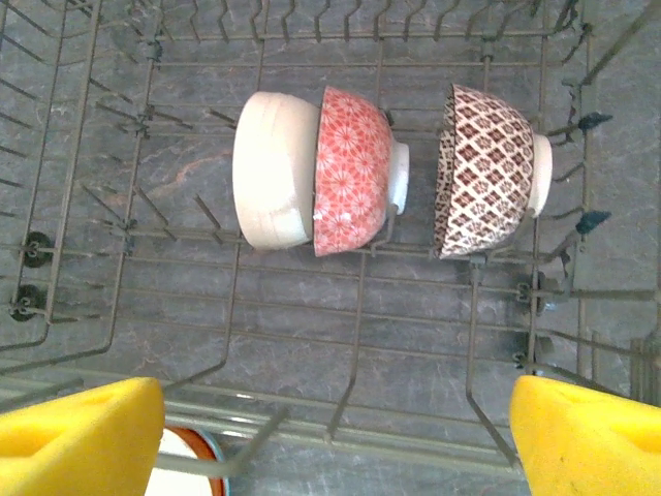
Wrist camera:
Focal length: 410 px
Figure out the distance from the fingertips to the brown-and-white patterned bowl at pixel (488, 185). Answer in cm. approx. 16.4 centimetres
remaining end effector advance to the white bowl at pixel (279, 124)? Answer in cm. approx. 18.8 centimetres
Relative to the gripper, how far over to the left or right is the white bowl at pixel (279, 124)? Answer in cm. 3.5 centimetres left
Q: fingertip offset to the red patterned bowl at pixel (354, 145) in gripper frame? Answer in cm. 1.1 centimetres right, 2.2 centimetres up, 16.4 centimetres forward
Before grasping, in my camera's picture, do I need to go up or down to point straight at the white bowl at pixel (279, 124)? up
